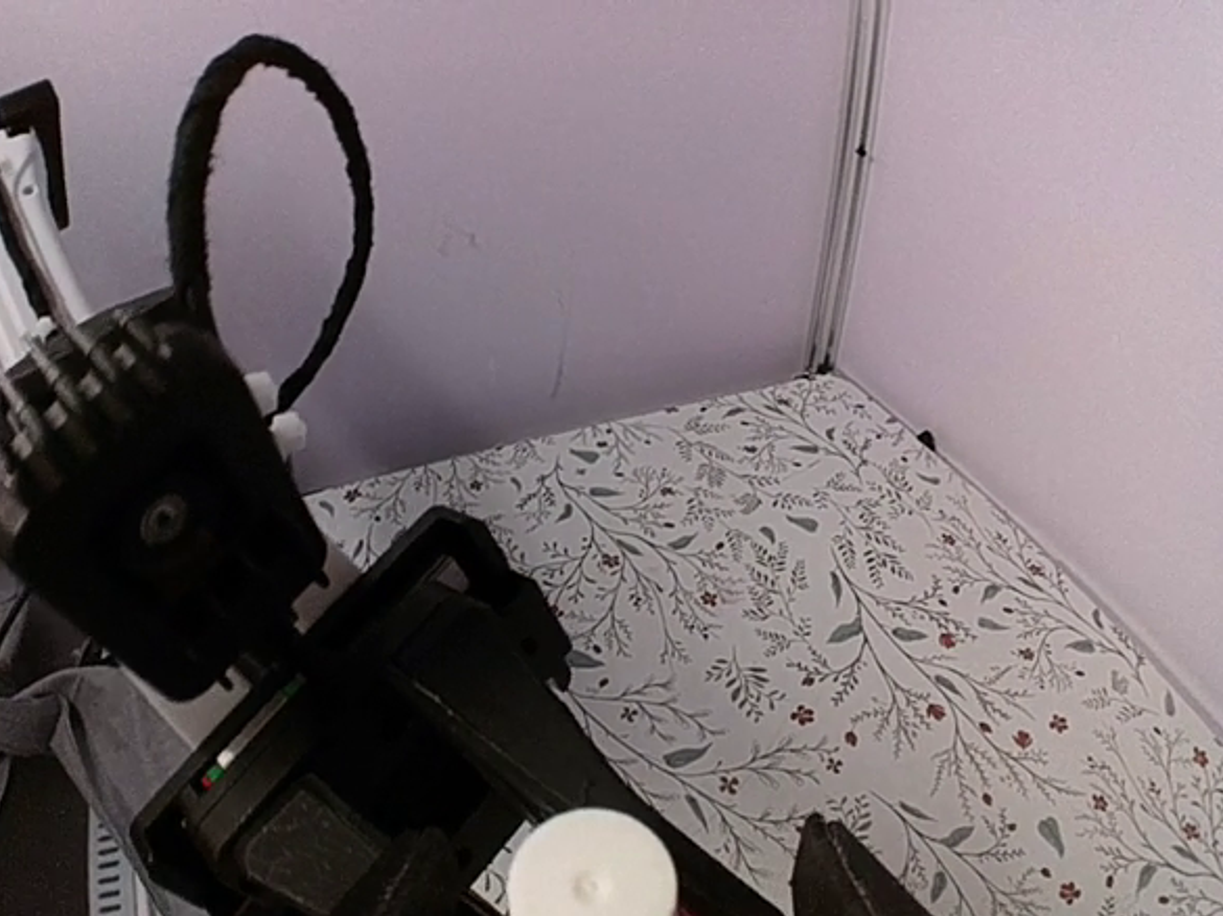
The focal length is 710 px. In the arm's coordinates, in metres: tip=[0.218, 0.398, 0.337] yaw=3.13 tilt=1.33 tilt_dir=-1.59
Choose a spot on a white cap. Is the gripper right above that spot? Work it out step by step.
White cap: at (592, 883)
Where the gripper would land: below the picture
Error right in the picture ≈ -0.003 m
Error up in the picture ≈ -0.018 m, after correcting for the viewing angle (in raw pixels, the point is above the landing spot)
Picture right, in the arm's axes = (cos(yaw), sin(yaw)) = (cos(3.13), sin(3.13)) = (-1.000, 0.012)
Picture up, in the arm's axes = (-sin(yaw), cos(yaw)) = (-0.012, -1.000)
Move = error right × picture right + error up × picture up = -0.003 × (-1.000, 0.012) + (-0.018) × (-0.012, -1.000) = (0.003, 0.018) m
Target = tip + move = (0.218, 0.398) + (0.003, 0.018) = (0.221, 0.416) m
Distance to move = √(0.003² + 0.018²) = 0.018 m
Lined up (within 0.02 m)? 0.018 < 0.02, so yes
